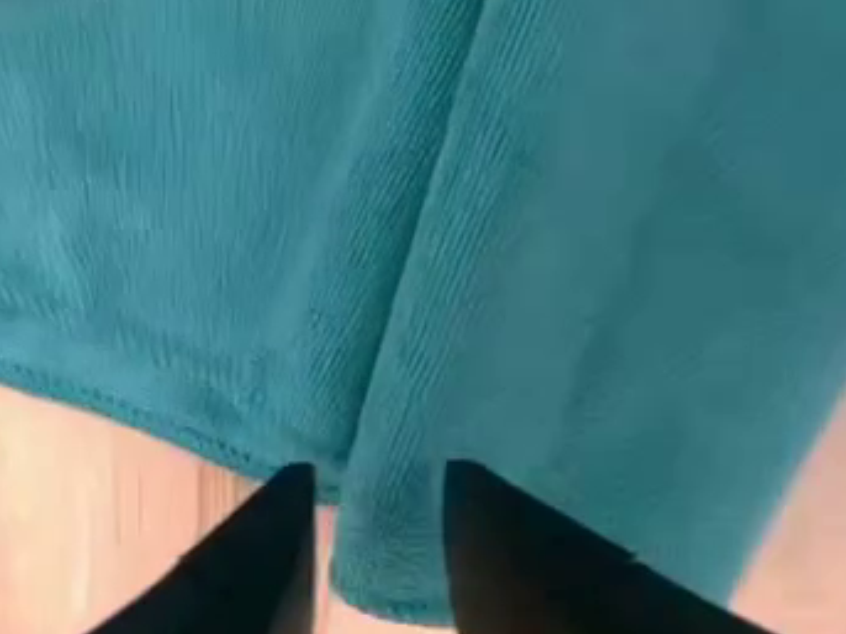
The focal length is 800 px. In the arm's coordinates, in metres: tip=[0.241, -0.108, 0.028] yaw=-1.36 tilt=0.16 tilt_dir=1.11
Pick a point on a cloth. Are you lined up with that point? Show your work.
Cloth: pixel (371, 193)
Going straight down, the gripper lands at: (395, 436)
Error right in the image ≈ -0.005 m
Error up in the image ≈ 0.041 m
Image right, in the arm's axes = (cos(yaw), sin(yaw)) = (cos(-1.36), sin(-1.36)) = (0.209, -0.978)
Image up, in the arm's axes = (-sin(yaw), cos(yaw)) = (0.978, 0.209)
Move = error right × image right + error up × image up = -0.005 × (0.209, -0.978) + 0.041 × (0.978, 0.209) = (0.039, 0.013) m
Target = tip + move = (0.241, -0.108) + (0.039, 0.013) = (0.280, -0.095) m
Distance to move = √(0.039² + 0.013²) = 0.041 m
Lined up (within 0.02 m)? 0.041 ≥ 0.02, so no
